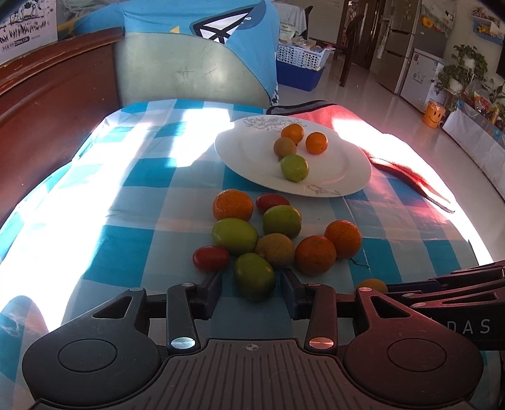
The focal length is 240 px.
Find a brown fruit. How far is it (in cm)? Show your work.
Position in the image: (285, 147)
Endpoints: (273, 151), (294, 143)
Apparent span = √((294 - 273)² + (151 - 143)²) = 22 px
Real span ≈ 2.7 cm
Depth = focal length × real span / apparent span = 240 × 2.7 / 22 = 29.5 cm
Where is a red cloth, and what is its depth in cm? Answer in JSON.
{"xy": [395, 158], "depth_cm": 31.2}
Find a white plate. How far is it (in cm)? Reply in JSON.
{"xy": [252, 158], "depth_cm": 27.4}
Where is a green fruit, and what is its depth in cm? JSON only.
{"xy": [294, 168], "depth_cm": 23.6}
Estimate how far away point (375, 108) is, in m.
1.67
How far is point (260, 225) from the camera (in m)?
0.21
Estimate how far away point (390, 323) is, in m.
0.06
